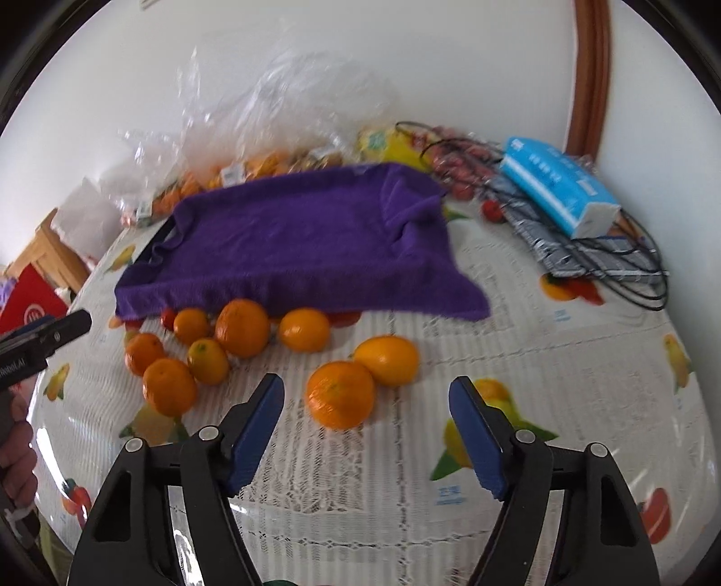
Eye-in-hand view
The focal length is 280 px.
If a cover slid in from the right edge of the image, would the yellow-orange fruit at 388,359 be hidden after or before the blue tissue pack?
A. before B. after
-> B
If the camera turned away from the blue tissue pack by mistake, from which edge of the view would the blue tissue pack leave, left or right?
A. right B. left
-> A
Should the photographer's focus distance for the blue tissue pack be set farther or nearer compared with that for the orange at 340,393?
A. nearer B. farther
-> B
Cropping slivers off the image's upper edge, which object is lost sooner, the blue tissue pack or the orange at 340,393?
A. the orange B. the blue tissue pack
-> B
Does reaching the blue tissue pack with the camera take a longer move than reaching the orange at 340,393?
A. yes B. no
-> A
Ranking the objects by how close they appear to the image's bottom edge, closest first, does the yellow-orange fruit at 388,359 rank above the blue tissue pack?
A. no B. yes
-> B
